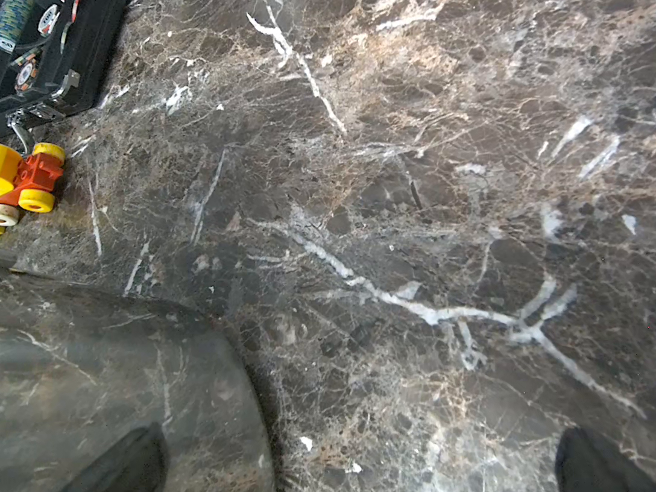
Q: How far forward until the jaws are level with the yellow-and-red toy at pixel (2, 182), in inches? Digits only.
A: 11.2
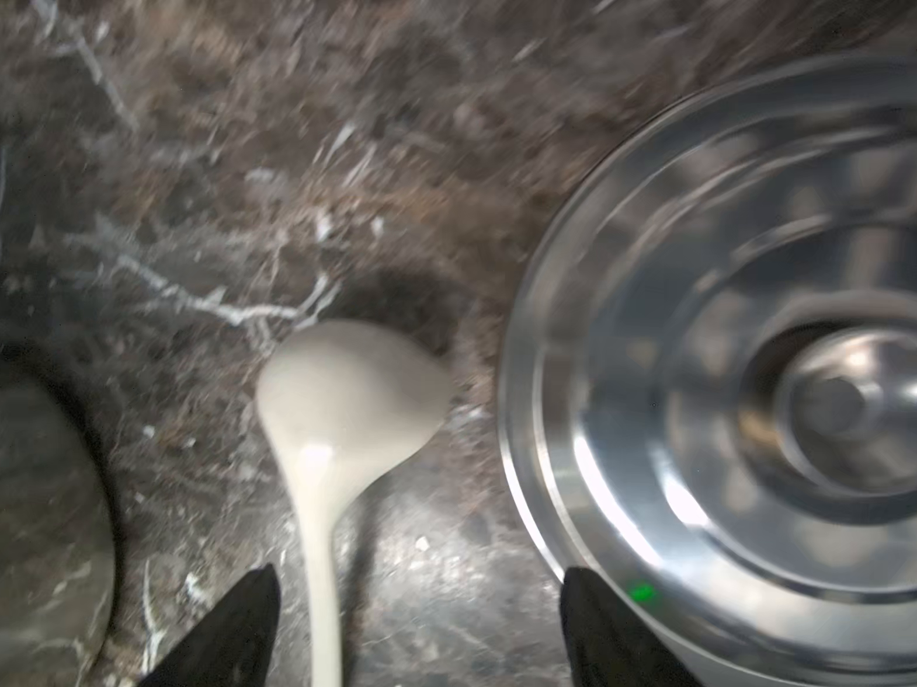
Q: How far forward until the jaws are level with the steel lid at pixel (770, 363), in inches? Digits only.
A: 3.1
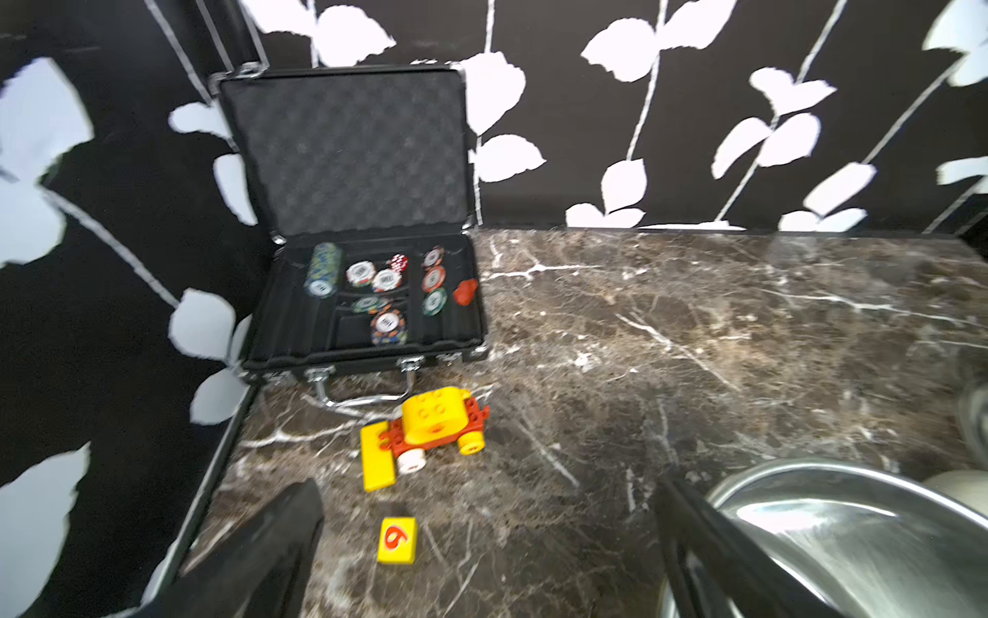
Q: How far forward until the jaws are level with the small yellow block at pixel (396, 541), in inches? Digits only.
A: 4.6
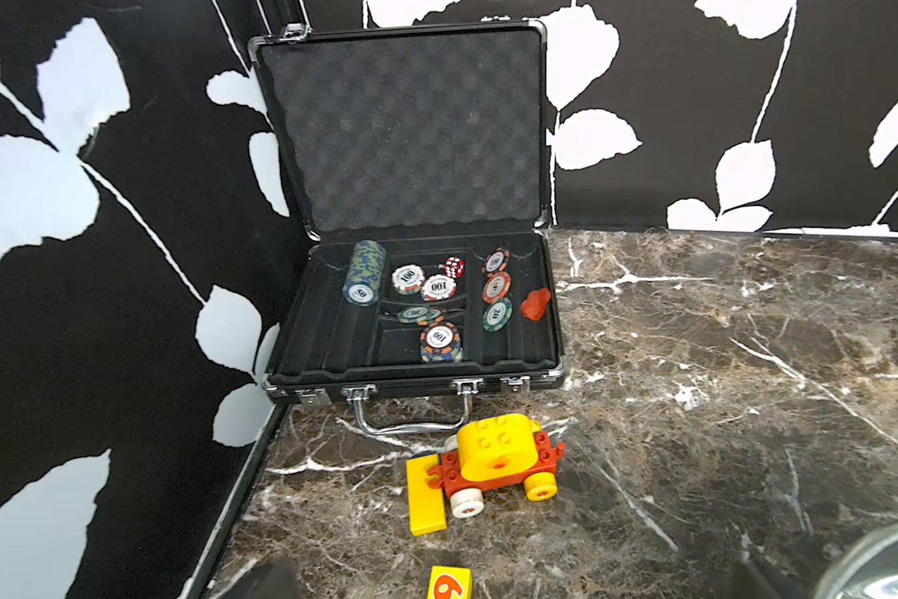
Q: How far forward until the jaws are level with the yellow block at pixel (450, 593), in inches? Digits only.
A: 5.6
